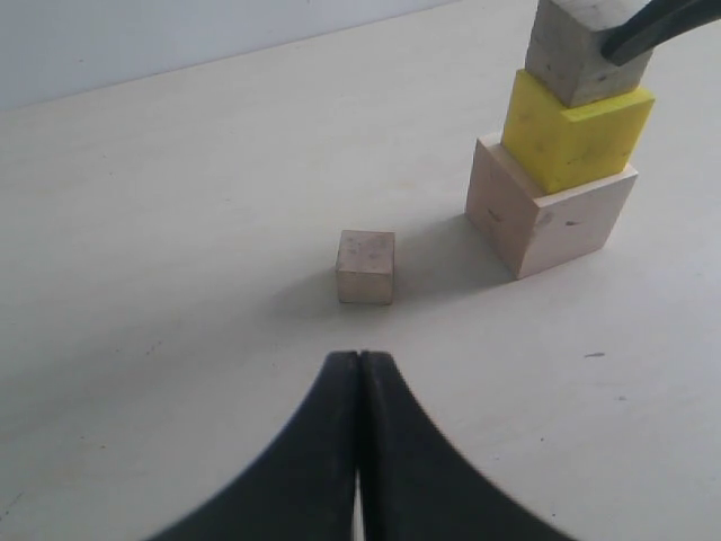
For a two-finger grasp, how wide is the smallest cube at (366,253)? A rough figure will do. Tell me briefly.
Approximately 4 cm.
